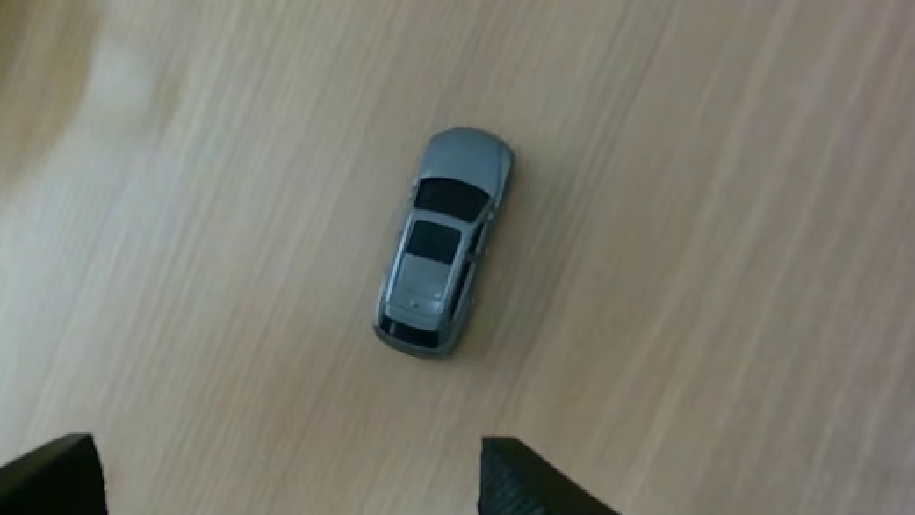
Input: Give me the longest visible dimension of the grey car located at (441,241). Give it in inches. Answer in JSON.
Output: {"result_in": 2.6}
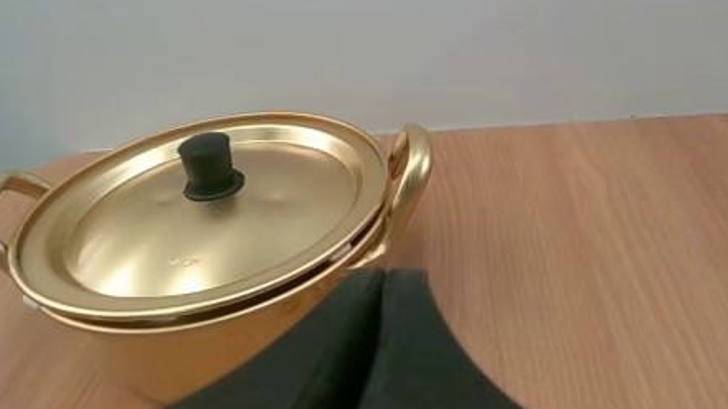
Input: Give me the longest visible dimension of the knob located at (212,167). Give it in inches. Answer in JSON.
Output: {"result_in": 1.3}
